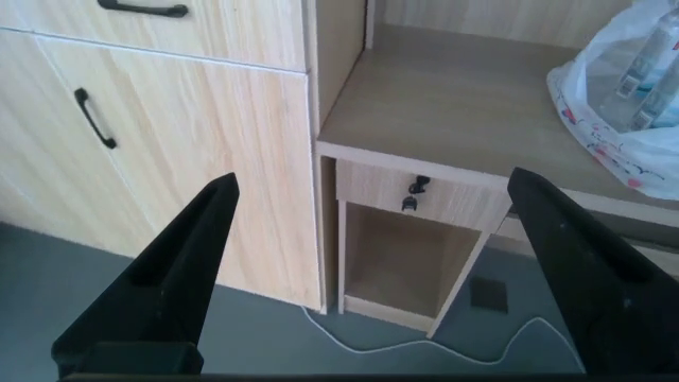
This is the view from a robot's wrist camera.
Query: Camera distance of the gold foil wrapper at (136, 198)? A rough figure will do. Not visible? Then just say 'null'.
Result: null
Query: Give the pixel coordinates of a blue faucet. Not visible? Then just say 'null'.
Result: null
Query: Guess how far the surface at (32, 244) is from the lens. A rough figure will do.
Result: 1224 mm
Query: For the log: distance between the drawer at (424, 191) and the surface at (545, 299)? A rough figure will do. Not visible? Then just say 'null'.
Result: 818 mm
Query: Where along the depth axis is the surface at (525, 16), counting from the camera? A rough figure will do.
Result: 725 mm
